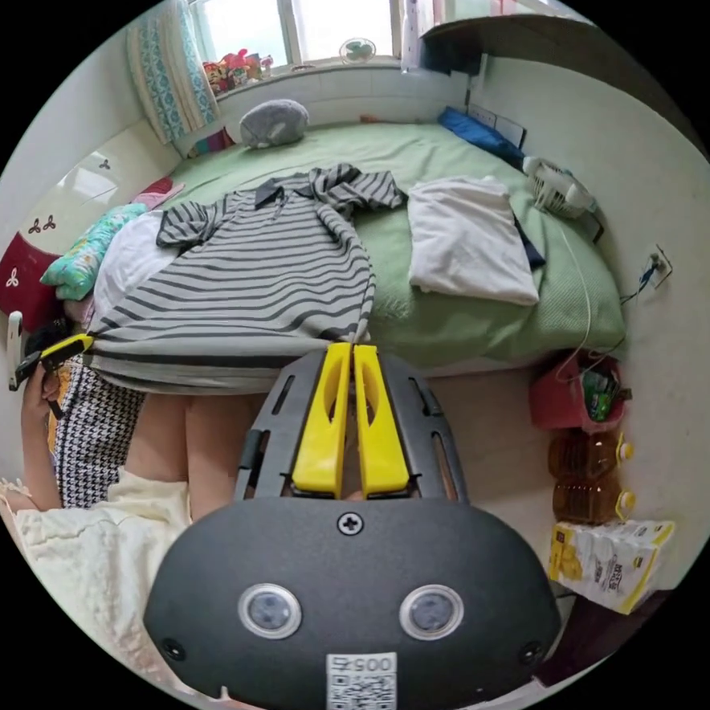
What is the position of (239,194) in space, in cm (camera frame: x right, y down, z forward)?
(-43.5, -59.7, 65.0)

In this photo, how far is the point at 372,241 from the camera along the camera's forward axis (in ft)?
1.565

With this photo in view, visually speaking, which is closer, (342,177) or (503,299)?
(503,299)

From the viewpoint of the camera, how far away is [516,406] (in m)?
0.799

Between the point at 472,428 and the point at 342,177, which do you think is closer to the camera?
the point at 342,177

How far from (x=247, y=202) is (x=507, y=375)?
4.015 ft

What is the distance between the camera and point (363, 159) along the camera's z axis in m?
0.702

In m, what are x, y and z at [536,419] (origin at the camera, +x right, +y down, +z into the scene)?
(0.763, 0.275, 0.741)

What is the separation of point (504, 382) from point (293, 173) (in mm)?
1242

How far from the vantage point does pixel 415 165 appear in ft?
2.118

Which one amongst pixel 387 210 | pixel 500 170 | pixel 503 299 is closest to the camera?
pixel 503 299

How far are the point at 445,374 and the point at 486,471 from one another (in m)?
0.428

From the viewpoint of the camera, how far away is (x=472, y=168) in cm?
64.7

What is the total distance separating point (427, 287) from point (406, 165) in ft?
2.059

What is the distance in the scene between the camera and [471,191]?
432 millimetres

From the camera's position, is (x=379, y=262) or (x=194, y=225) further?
(x=194, y=225)

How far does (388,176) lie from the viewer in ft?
1.951

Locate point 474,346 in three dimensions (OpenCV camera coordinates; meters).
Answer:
(0.245, -0.017, 0.424)

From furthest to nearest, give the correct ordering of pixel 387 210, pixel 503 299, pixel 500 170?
pixel 500 170 → pixel 387 210 → pixel 503 299

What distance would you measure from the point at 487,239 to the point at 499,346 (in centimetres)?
24.0

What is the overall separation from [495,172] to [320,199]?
759 millimetres

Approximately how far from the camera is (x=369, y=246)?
1.536 ft

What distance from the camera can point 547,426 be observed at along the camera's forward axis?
2.243 feet
